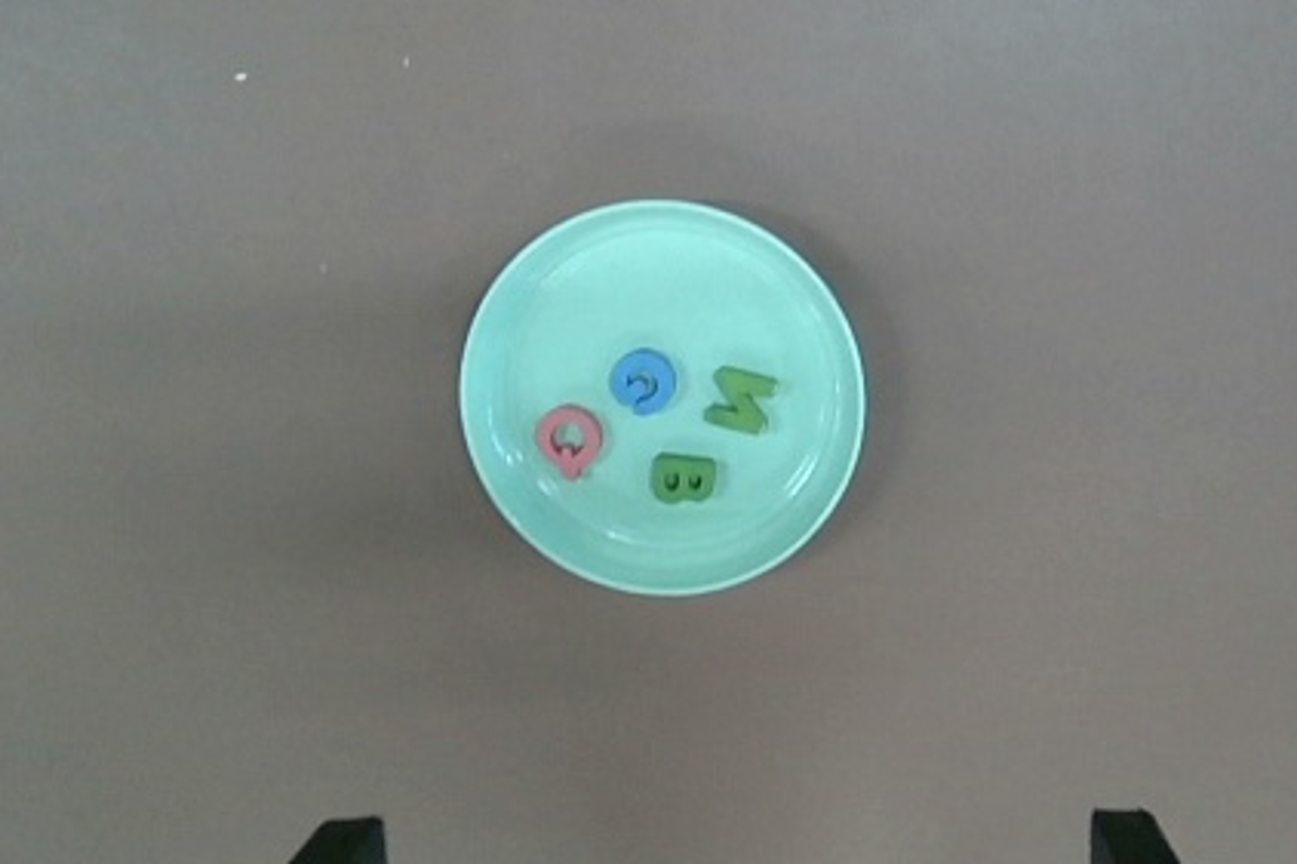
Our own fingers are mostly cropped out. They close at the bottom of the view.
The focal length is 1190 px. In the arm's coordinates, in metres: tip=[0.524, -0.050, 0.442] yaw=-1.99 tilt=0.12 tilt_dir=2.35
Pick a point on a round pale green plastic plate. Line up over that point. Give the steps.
Round pale green plastic plate: pixel (683, 281)
Going straight down, the gripper lands at: (824, 326)
Gap right in the image ≈ -0.070 m
Gap up in the image ≈ 0.021 m
Image right, in the arm's axes = (cos(yaw), sin(yaw)) = (cos(-1.99), sin(-1.99)) = (-0.407, -0.913)
Image up, in the arm's axes = (-sin(yaw), cos(yaw)) = (0.913, -0.407)
Move = gap right × image right + gap up × image up = -0.070 × (-0.407, -0.913) + 0.021 × (0.913, -0.407) = (0.048, 0.055) m
Goal = tip + move = (0.524, -0.050) + (0.048, 0.055) = (0.572, 0.005) m
Length of the move = √(0.048² + 0.055²) = 0.073 m
Lined up to begin with (within 0.02 m)? 0.073 ≥ 0.02, so no
